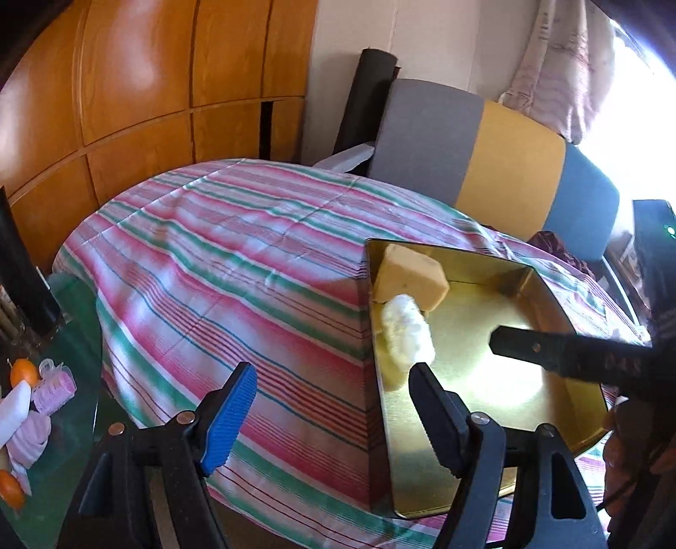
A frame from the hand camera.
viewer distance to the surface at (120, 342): 20.4 centimetres
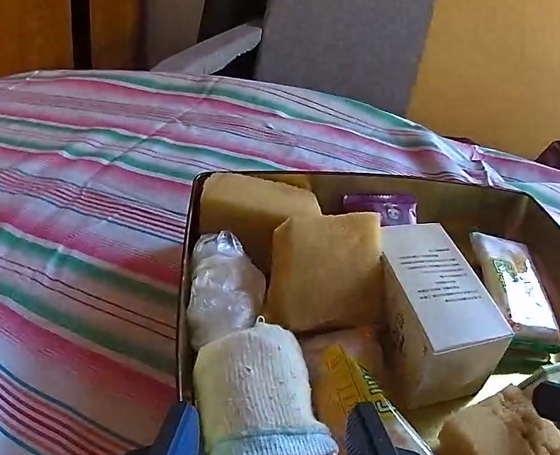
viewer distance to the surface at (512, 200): 33.1 centimetres
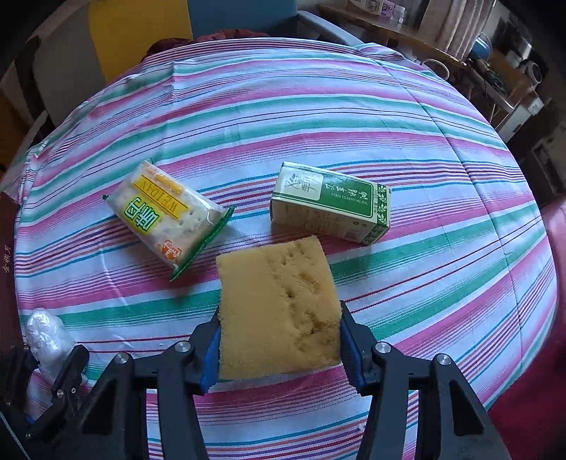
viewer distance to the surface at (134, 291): 12.6 centimetres
